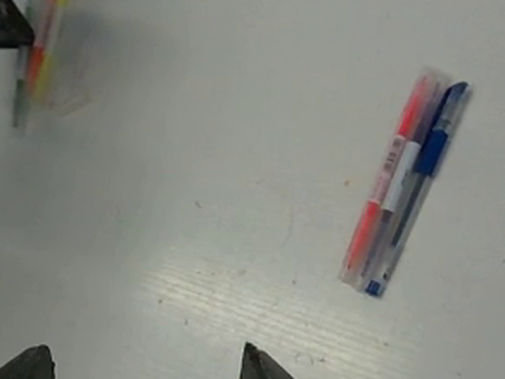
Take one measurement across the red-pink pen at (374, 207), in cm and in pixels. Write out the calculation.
True size ≈ 15.0 cm
Endpoints: (346, 280), (427, 74)
Size in the image = √((427 − 346)² + (280 − 74)²) = 221 px
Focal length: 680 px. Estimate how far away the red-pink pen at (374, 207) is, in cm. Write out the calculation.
Distance = focal length × true size / size in the image = 680 × 15.0 / 221 = 46.2 cm
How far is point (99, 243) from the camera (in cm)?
52.6
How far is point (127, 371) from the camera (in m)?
0.485
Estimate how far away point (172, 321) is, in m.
0.481
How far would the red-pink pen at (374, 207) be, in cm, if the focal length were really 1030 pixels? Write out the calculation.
Distance = focal length × true size / size in the image = 1030 × 15.0 / 221 = 69.9 cm
